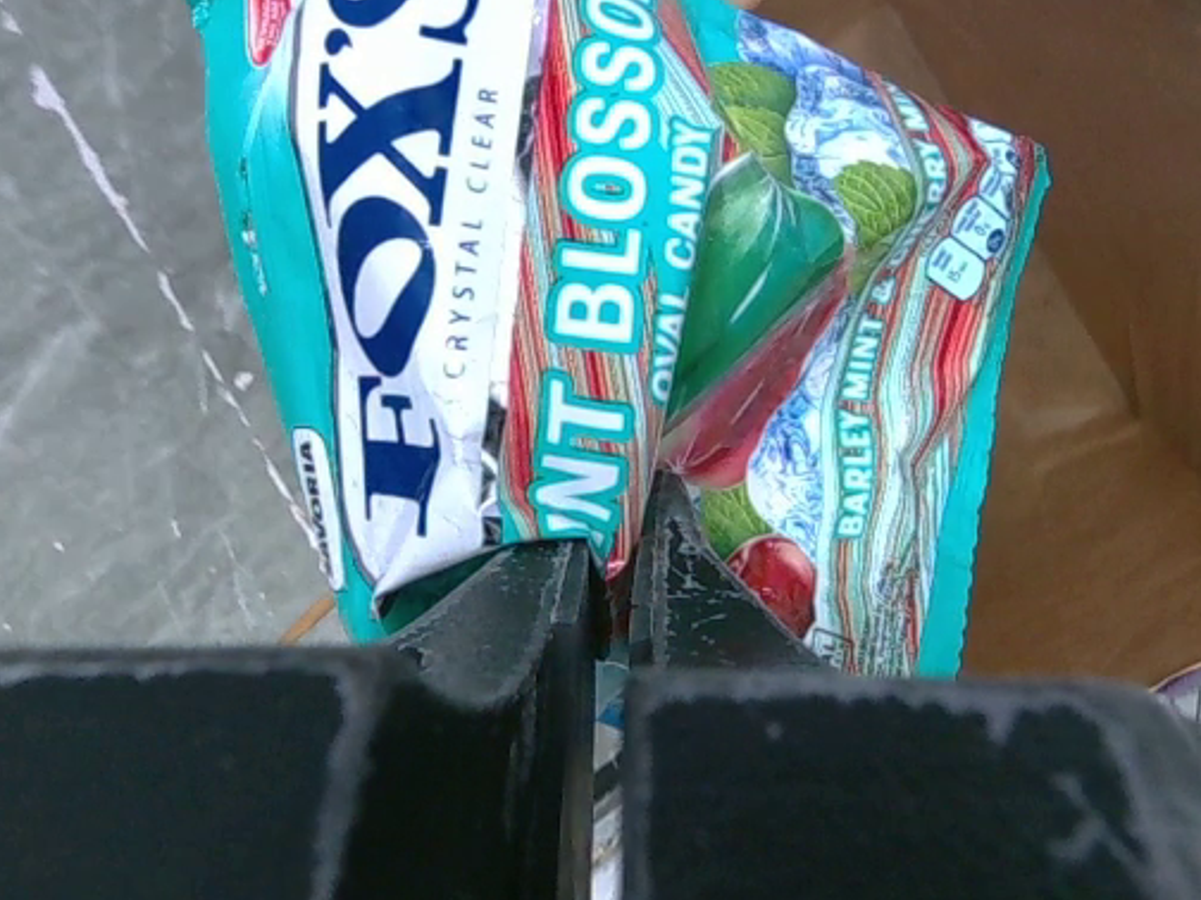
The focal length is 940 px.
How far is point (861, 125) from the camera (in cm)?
14.7
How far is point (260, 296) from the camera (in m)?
0.122
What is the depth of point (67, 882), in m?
0.031
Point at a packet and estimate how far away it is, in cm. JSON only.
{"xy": [573, 227], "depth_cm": 11.1}
